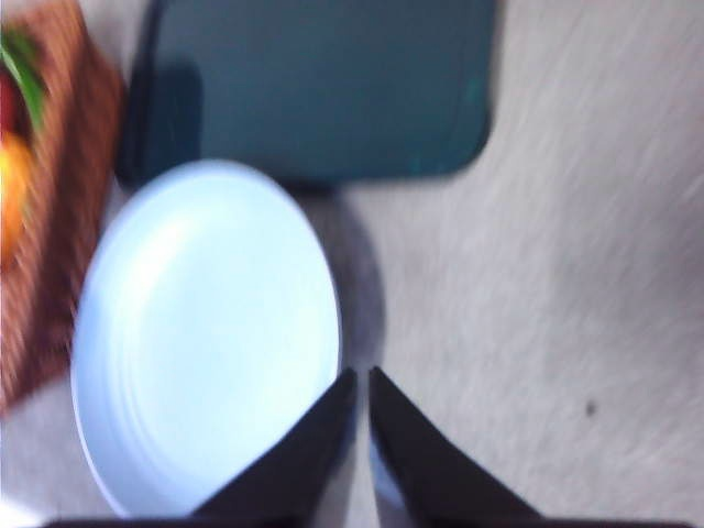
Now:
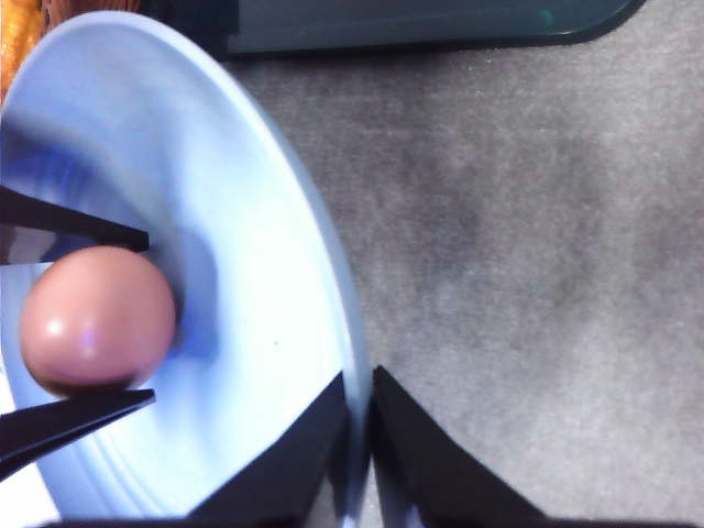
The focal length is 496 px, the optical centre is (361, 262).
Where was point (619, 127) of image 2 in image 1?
[473, 238]
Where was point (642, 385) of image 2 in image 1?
[506, 431]
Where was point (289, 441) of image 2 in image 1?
on the gripper
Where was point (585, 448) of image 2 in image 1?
hidden
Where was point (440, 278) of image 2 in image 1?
[357, 357]
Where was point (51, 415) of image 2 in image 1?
moved
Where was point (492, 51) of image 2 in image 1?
[386, 184]
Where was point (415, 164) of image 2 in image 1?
[335, 267]
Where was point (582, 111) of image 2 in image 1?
[448, 227]
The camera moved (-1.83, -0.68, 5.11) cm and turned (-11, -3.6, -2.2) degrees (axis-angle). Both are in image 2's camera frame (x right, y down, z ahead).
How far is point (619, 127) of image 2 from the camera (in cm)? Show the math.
Match in image 1: (473, 238)
Lens distortion: small
With the camera's turn undone = (473, 238) rotated by (11, 3.6, 2.2) degrees = (513, 144)
Parallax in x = 513 - 619 = -106 px
Pixels from centre = 513 - 361 = 152 px
Depth = (focal length * move right - pixels from centre * move ahead) / parallax = (496 * (-1.83) - 152 * 5.11) / (-106) = (-907.68 - 776.72) / (-106) = -1684.4 / (-106) = 15.9 cm
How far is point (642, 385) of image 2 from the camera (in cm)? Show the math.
Match in image 1: (506, 431)
Lens distortion: small
With the camera's turn undone = (506, 431) rotated by (11, 3.6, 2.2) degrees = (528, 338)
Parallax in x = 528 - 642 = -114 px
Pixels from centre = 528 - 361 = 167 px
Depth = (focal length * move right - pixels from centre * move ahead) / parallax = (496 * (-1.83) - 167 * 5.11) / (-114) = (-907.68 - 853.37) / (-114) = -1761.05 / (-114) = 15.4 cm
